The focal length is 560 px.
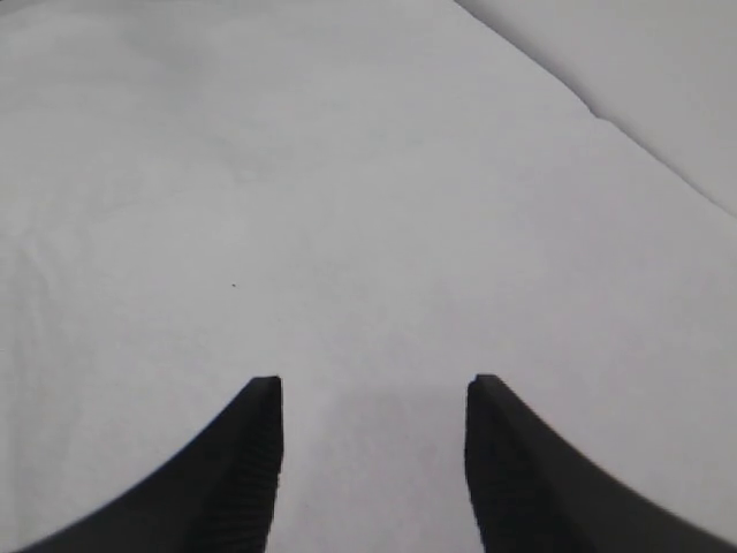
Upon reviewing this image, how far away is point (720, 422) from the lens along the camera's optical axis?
0.240 metres

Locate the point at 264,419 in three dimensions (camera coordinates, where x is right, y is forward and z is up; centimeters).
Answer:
(-2.0, 10.5, -3.1)

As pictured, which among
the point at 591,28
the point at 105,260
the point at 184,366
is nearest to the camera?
the point at 184,366

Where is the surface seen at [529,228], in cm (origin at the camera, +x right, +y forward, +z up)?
(8.8, 31.7, 1.3)

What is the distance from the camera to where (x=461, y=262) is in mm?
294

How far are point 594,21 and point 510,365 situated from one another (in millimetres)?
260

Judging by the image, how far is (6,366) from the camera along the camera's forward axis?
0.762 ft

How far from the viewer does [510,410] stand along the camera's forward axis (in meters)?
0.101

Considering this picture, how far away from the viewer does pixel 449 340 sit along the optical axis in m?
0.258

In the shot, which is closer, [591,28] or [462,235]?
[462,235]

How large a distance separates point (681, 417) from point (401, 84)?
0.285 meters

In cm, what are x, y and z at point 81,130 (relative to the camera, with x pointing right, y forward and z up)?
(-18.0, 34.7, 7.4)

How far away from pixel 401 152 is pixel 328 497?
21.8cm

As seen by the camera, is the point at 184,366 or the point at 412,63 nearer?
the point at 184,366

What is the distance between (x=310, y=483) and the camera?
0.209m

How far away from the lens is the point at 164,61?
41.3 cm

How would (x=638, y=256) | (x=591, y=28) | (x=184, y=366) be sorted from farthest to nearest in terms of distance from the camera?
(x=591, y=28) > (x=638, y=256) > (x=184, y=366)

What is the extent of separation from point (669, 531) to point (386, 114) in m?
0.345

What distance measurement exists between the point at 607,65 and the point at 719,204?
121 millimetres

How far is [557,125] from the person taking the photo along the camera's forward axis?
0.395 m

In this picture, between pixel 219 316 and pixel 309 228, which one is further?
pixel 309 228

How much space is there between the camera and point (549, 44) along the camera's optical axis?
430 millimetres

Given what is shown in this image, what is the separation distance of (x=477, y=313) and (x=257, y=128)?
19.1 cm
